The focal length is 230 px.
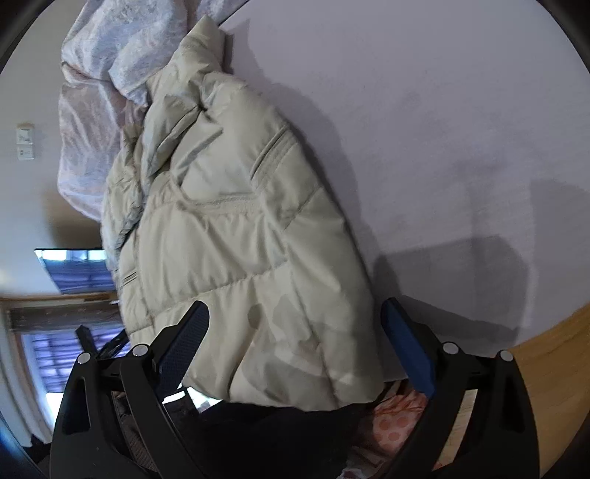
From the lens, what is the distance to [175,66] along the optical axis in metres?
0.166

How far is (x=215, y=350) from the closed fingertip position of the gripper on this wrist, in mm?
74

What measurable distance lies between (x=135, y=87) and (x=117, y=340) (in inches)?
21.47

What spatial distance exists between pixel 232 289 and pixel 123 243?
0.329m

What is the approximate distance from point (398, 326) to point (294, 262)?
0.180 feet

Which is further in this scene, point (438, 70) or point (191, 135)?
point (191, 135)

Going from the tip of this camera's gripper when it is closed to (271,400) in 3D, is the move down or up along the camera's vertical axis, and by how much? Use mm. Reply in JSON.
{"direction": "down", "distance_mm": 56}

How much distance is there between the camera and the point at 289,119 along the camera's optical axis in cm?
14.2

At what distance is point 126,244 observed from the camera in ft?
1.042

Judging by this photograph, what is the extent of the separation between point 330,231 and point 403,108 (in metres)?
0.077

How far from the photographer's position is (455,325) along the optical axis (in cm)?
8.2

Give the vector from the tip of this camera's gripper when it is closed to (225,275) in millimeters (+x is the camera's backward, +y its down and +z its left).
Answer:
(-12, -15, 46)

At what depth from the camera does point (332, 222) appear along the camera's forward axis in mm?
109

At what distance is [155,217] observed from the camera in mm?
193

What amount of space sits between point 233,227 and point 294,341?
0.074 metres

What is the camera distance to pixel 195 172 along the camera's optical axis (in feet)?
0.496

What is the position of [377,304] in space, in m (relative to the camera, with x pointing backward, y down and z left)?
(-0.109, 0.033, -0.042)

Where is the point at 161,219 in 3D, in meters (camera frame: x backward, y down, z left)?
(-0.183, -0.019, 0.123)

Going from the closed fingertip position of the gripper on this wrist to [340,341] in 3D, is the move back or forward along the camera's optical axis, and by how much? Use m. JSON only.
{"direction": "back", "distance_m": 0.035}

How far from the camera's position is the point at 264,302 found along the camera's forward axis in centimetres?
12.6

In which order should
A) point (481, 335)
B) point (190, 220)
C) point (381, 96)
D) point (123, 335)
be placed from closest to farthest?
point (481, 335) → point (381, 96) → point (190, 220) → point (123, 335)

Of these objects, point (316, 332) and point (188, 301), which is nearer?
point (316, 332)

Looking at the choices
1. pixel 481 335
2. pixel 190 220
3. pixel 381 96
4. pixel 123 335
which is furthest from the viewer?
pixel 123 335

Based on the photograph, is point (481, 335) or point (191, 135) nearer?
point (481, 335)

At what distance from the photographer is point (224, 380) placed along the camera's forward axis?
134 mm

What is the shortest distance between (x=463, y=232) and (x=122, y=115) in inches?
24.19

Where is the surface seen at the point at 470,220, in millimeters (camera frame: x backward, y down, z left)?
(-80, -9, -78)
